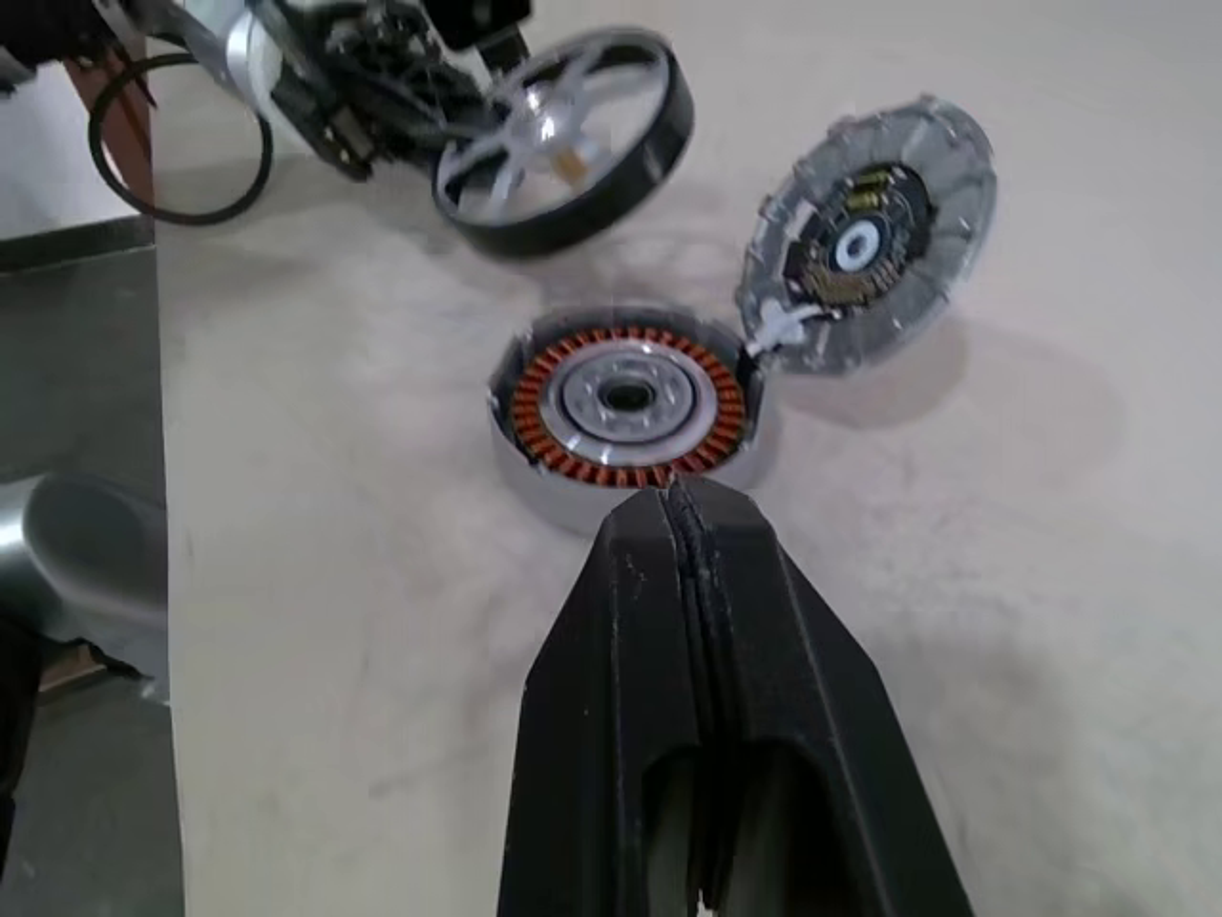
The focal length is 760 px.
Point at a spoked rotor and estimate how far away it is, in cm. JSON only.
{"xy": [592, 125], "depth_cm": 23.4}
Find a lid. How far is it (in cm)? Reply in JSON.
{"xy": [863, 243], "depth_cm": 23.6}
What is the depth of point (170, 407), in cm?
29.5
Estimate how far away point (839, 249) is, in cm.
24.3
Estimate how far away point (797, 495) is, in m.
0.254
